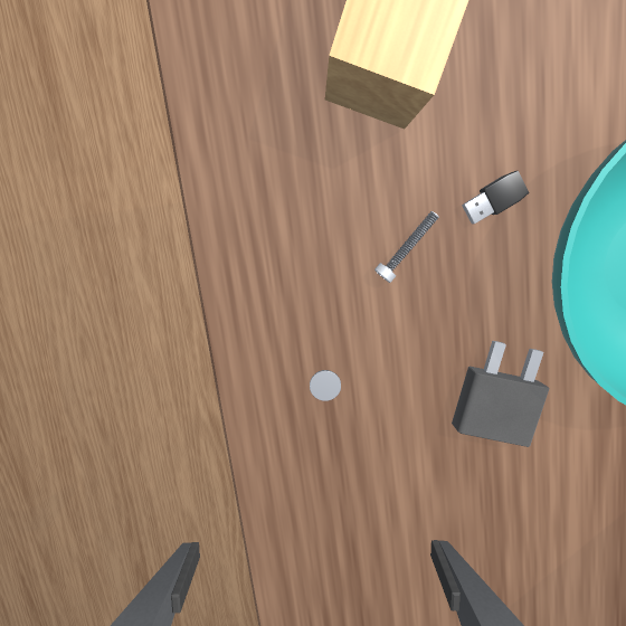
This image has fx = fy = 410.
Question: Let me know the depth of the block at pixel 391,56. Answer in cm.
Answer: Estimated at 16.0 cm.

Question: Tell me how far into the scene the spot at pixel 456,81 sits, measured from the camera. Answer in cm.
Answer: That's 21.1 cm.

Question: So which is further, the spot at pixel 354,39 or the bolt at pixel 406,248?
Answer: The bolt at pixel 406,248 is more distant.

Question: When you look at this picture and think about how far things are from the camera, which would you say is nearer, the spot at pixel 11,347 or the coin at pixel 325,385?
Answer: The coin at pixel 325,385 is in front.

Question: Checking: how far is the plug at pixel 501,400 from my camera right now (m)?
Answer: Depth: 0.228 m.

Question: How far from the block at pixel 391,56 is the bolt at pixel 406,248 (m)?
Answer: 0.091 m

